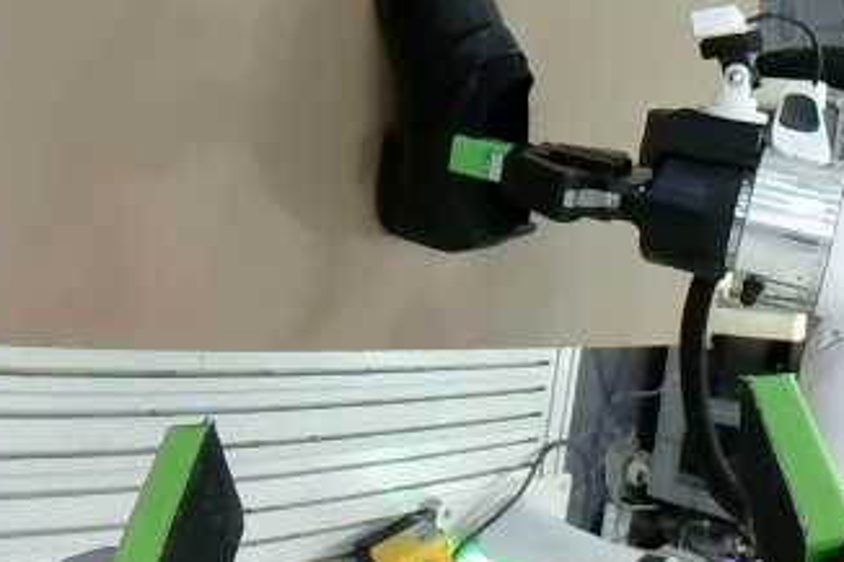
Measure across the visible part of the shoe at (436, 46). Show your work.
True size ≈ 8.5 cm
Edge pixels: (388, 48), (517, 45)
Size in pixels = sqrt((517 - 388)^2 + (48 - 45)^2) = 129 px
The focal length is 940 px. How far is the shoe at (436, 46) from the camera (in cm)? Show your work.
Depth = focal length * true size / size in pixels = 940 * 8.5 / 129 = 61.9 cm
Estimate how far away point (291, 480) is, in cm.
77.4
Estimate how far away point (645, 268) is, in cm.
93.1
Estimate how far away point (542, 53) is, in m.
0.77
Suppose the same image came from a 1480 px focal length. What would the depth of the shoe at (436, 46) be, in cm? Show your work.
Depth = focal length * true size / size in pixels = 1480 * 8.5 / 129 = 97.5 cm
